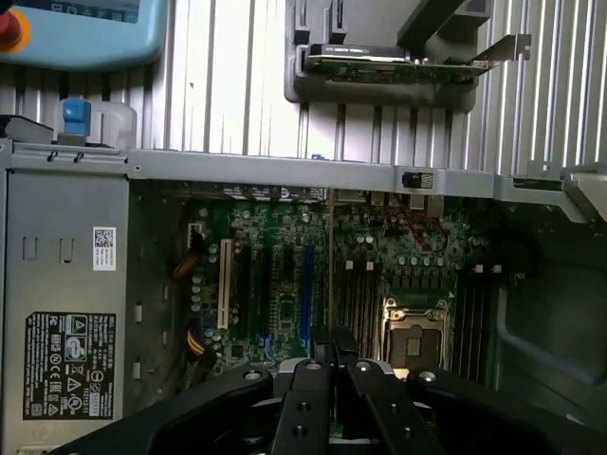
I'm wondering how far point x=217, y=143 is from point x=234, y=221.
(A) 0.08 metres
(B) 0.15 metres
(A)

distance camera point x=119, y=138
(A) 0.17 metres
(B) 0.24 metres
(C) 0.11 metres
(B)

Of point x=234, y=221 and point x=597, y=177, is the latter farther from the camera?
(A) Yes
(B) No
(B)

Tell me how far into the scene point x=278, y=98 sits, measured from the camera.
(A) 0.39 metres
(B) 0.24 metres
(A)

what is distance of point x=217, y=143 to the camera
(A) 0.38 metres
(B) 0.23 metres
(A)

